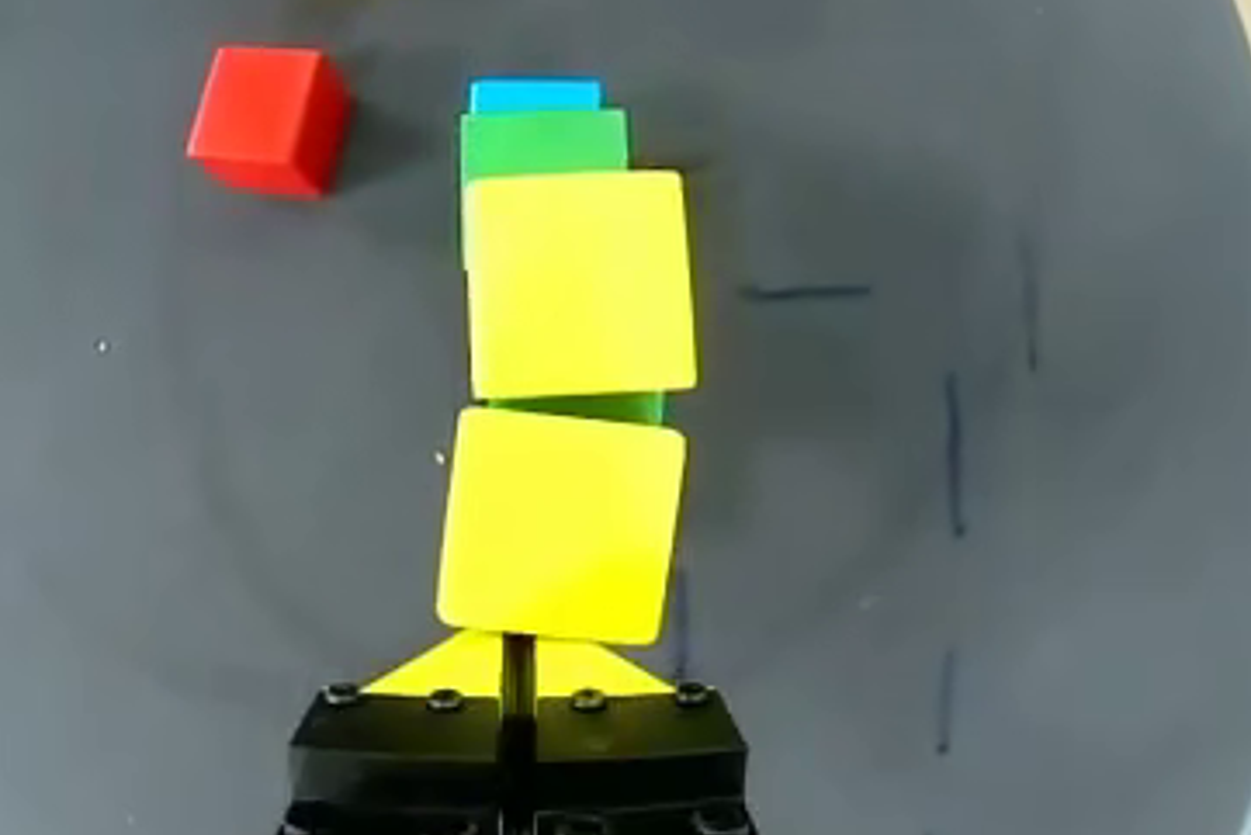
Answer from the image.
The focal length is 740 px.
[request] open gripper how much for the end yellow cube located at 559,528?
[reply] Roughly 30 millimetres.
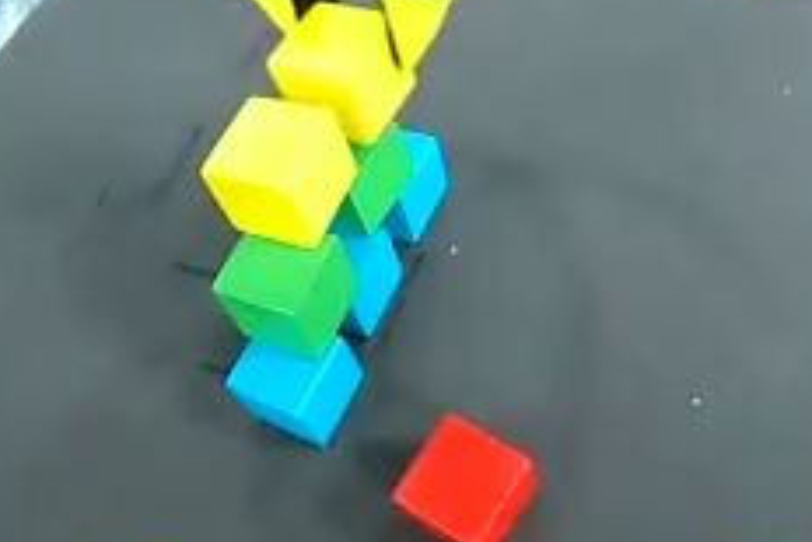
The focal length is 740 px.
[request] open gripper how much for the red cube located at 467,480?
[reply] Roughly 36 millimetres.
